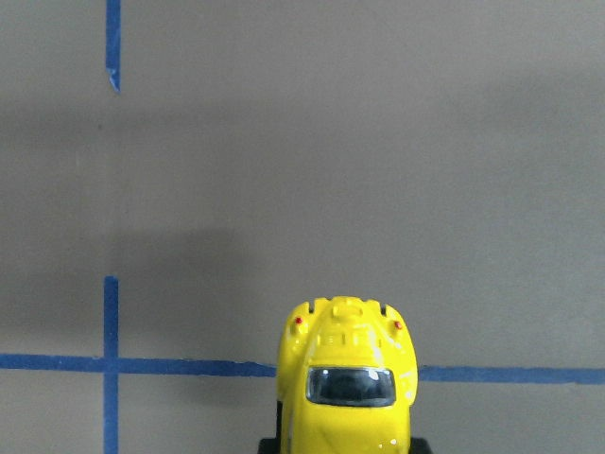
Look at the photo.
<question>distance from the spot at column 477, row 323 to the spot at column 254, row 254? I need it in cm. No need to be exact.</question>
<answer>15</answer>
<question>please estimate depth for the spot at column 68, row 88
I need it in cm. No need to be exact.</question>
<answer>29</answer>
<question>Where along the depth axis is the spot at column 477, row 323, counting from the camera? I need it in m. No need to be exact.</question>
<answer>0.27</answer>
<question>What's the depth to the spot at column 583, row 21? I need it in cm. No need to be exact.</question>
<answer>27</answer>
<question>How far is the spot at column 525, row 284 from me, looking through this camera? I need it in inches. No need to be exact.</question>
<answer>11</answer>
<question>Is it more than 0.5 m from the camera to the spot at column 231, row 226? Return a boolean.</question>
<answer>False</answer>
